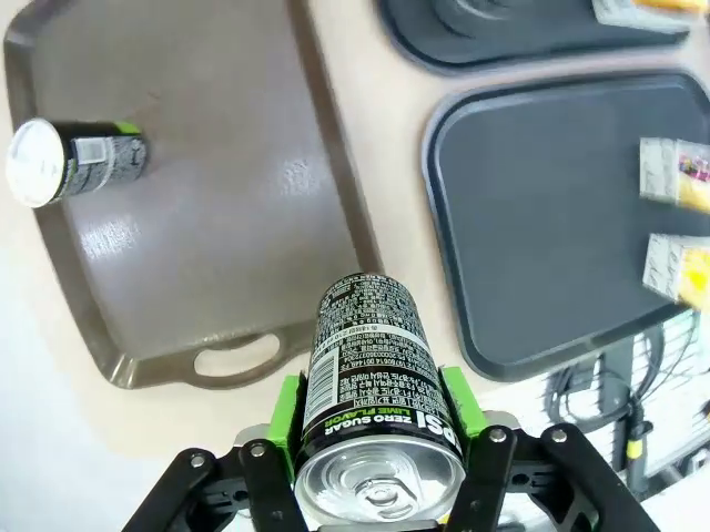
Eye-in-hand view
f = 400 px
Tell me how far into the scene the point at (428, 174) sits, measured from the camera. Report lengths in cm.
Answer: 30.2 centimeters
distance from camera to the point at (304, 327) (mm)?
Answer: 337 millimeters
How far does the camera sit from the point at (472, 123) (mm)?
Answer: 292 millimeters
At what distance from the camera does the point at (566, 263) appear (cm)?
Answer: 32.9 centimeters
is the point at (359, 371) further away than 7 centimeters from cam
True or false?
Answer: true
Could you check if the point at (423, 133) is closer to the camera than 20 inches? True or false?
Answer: true
